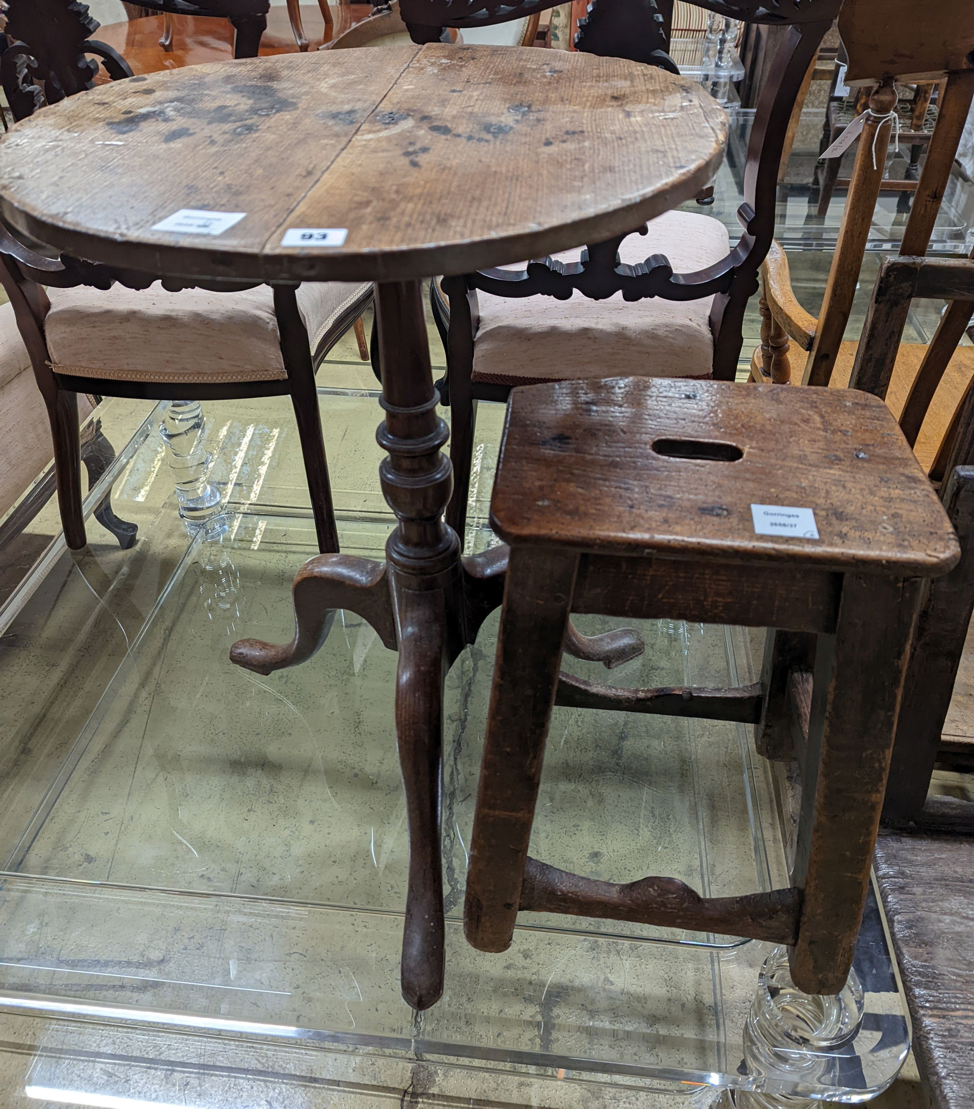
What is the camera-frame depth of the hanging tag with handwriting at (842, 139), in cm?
128.2
